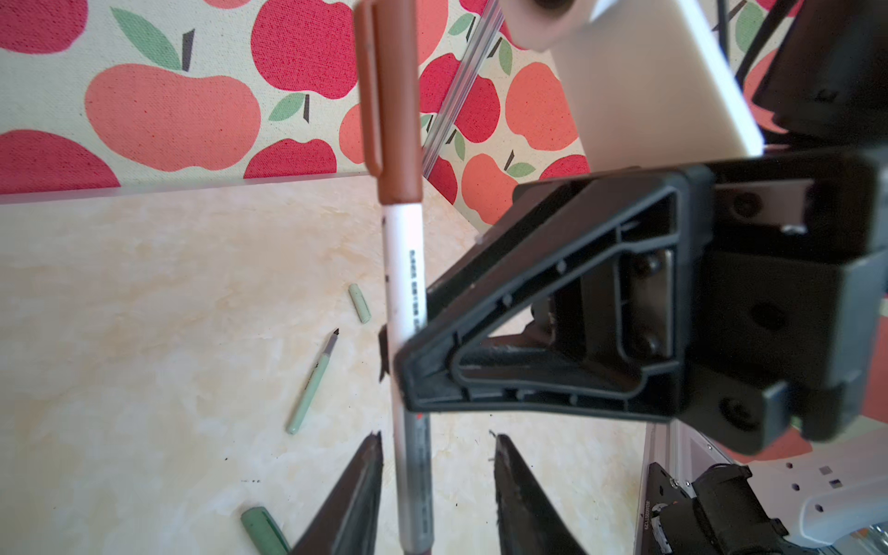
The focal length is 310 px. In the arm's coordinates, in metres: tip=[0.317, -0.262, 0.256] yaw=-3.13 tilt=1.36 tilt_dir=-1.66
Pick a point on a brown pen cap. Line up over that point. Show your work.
Brown pen cap: pixel (384, 18)
Where the gripper would land: (434, 450)
Offset right in the image ≈ -0.050 m
Offset up in the image ≈ 0.038 m
Image right, in the arm's axes = (cos(yaw), sin(yaw)) = (cos(-3.13), sin(-3.13)) = (-1.000, -0.012)
Image up, in the arm's axes = (-sin(yaw), cos(yaw)) = (0.012, -1.000)
Move = offset right · image right + offset up · image up = -0.050 · (-1.000, -0.012) + 0.038 · (0.012, -1.000) = (0.050, -0.037) m
Goal = tip + move = (0.317, -0.262) + (0.050, -0.037) = (0.367, -0.299) m
Distance to move = √(0.050² + (-0.037)²) = 0.062 m
Lined up to begin with (within 0.02 m)? 0.062 ≥ 0.02, so no
